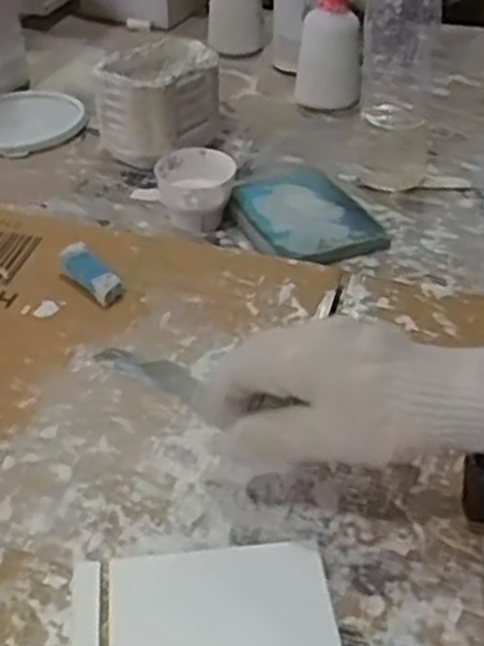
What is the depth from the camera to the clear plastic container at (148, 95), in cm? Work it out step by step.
Edge pixels: (148, 42), (148, 169)
Real size parallel to the image plane ≈ 11.7 cm
Apparent size = 169 - 42 = 127 px
Focal length ≈ 820 px
Distance = focal length * real size / apparent size = 820 * 11.7 / 127 = 75.5 cm
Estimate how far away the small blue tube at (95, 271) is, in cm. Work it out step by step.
Edge pixels: (63, 249), (118, 299)
Real size parallel to the image plane ≈ 5.3 cm
Apparent size = sqrt((118 - 63)^2 + (299 - 249)^2) = 74 px
Distance = focal length * real size / apparent size = 820 * 5.3 / 74 = 58.7 cm
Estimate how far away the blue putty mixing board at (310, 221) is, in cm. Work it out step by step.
Edge pixels: (238, 225), (381, 225)
Real size parallel to the image plane ≈ 11.7 cm
Apparent size = 381 - 238 = 143 px
Distance = focal length * real size / apparent size = 820 * 11.7 / 143 = 67.1 cm
